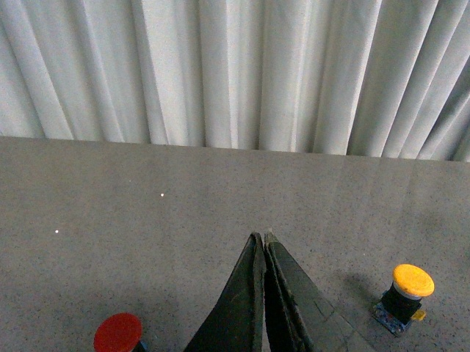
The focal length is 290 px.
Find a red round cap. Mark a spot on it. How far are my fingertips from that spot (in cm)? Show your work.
Where the fingertips would meet: at (260, 242), depth ≈ 10.2 cm
Red round cap: at (118, 334), depth ≈ 22.7 cm
Ahead = object depth − fingertip depth = 22.7 − 10.2 = 12.5 cm
Right of the fingertips ≈ -10.0 cm
Down from the fingertips ≈ 9.9 cm
Distance = √(ahead² + right² + down²) = √(12.5² + (-10.0)² + 9.9²) = 18.8 cm
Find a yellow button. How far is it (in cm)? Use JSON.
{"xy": [412, 279], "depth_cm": 28.8}
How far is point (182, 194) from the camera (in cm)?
54.8
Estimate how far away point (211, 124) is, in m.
0.68
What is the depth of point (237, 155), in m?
0.69
